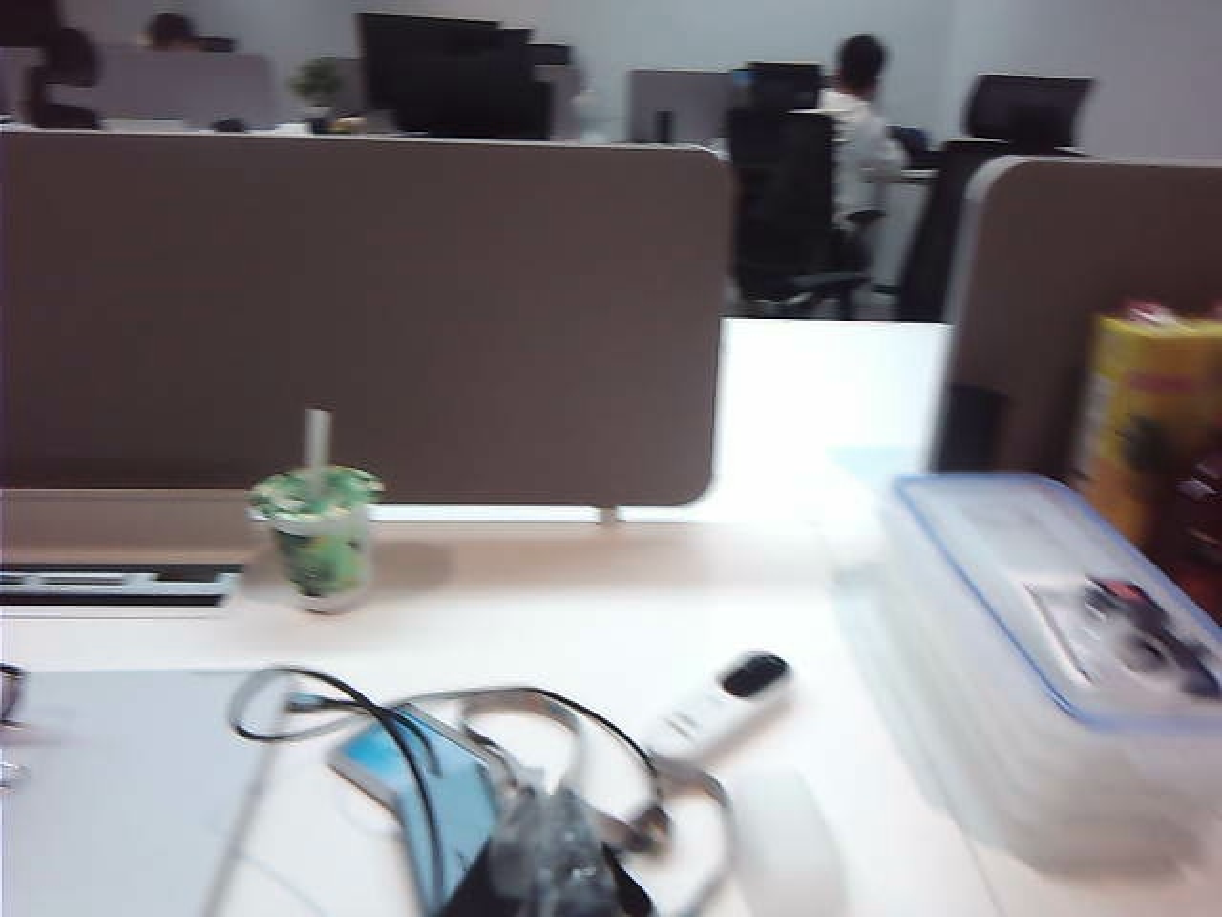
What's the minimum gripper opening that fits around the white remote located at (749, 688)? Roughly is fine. About 4 centimeters.
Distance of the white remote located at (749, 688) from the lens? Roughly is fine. About 60 centimeters from the camera.
